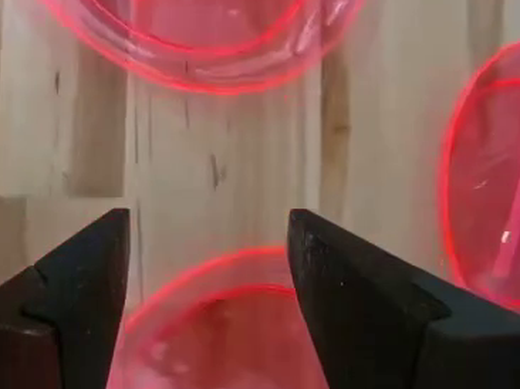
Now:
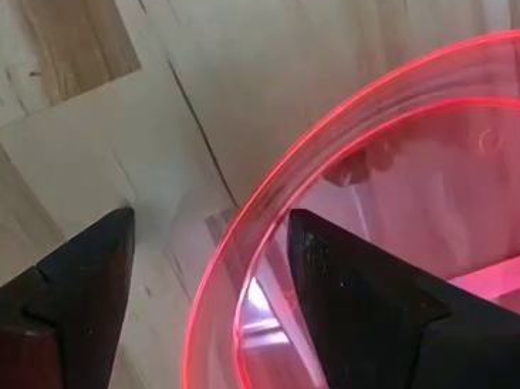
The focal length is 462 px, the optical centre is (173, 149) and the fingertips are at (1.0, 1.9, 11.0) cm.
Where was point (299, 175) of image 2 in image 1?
[187, 295]
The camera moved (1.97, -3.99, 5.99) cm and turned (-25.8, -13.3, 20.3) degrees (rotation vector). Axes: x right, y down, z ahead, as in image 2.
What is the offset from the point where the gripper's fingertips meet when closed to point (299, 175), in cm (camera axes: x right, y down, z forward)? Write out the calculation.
In image 1: (187, 295)
Lens distortion: small
Without the rotation = (187, 295) rotated by (25.8, 13.3, -20.3) degrees = (308, 53)
Shift in y = 53 - 175 = -122 px
Pixels from centre = 53 - 149 = -96 px
Depth = (focal length × move down - pixels from centre × move ahead) / shift = (462 × (-3.99) - (-96) × 5.99) / (-122) = (-1843.38 - (-575.04)) / (-122) = -1268.34 / (-122) = 10.4 cm
Right of the camera = (x - centre x) × depth / focal length = (299 - 173) × 10.4 / 462 = 2.8 cm
Down from the camera = (y - centre y) × depth / focal length = (175 - 149) × 10.4 / 462 = 0.6 cm
Offset = (right, down, depth) - fingertips = (2.8, 0.6, 10.4) - (1.0, 1.9, 11.0) = (1.8, -1.3, -0.6) cm
Between the fingers? maybe
